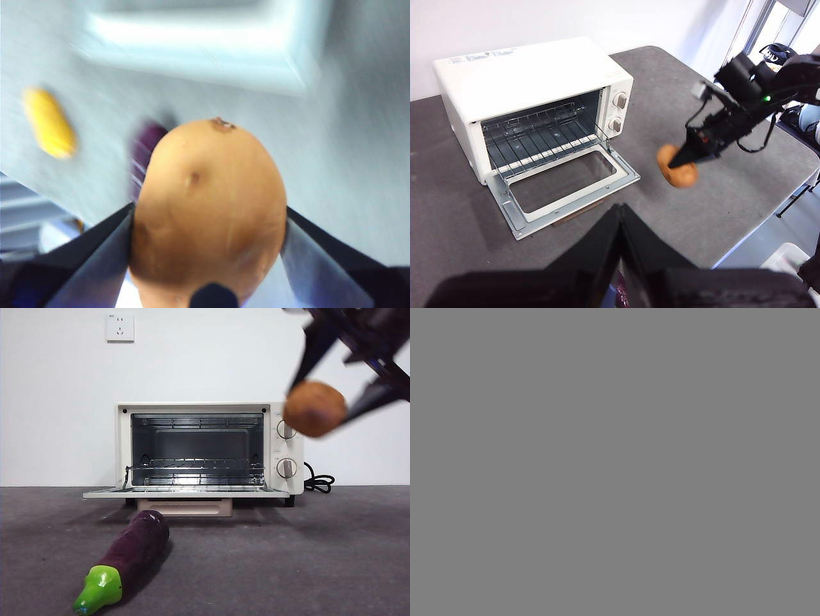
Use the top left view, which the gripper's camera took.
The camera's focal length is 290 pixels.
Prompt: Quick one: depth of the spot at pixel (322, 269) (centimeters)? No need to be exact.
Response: ~10 centimeters

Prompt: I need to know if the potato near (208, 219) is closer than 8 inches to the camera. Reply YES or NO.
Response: YES

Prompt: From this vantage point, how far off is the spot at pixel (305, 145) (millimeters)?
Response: ~256 millimeters

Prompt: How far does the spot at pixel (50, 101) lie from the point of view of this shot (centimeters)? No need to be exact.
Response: ~47 centimeters

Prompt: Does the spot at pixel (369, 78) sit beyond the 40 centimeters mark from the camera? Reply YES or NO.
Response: NO

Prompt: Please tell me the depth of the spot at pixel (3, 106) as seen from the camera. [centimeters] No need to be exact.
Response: ~62 centimeters

